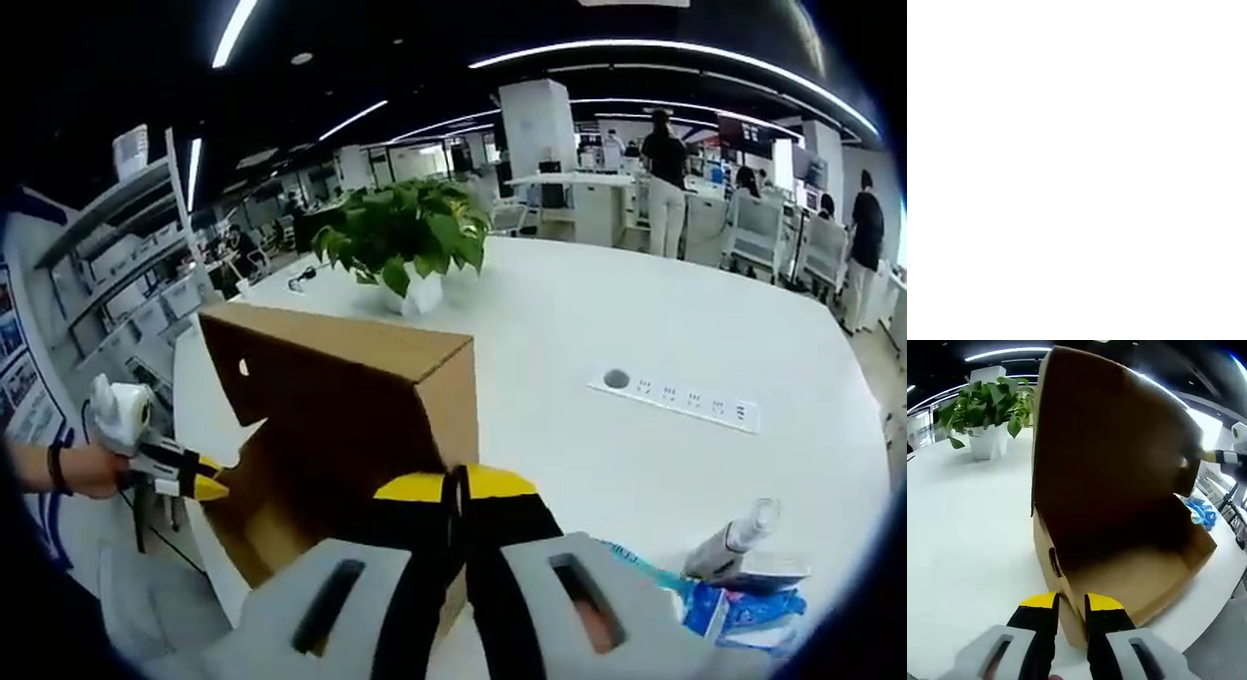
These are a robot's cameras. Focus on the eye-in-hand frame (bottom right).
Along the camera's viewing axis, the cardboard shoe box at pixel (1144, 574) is 196 mm out.
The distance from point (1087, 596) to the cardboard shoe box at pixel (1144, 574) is 142 mm.
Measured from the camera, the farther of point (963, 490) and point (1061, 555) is point (963, 490).
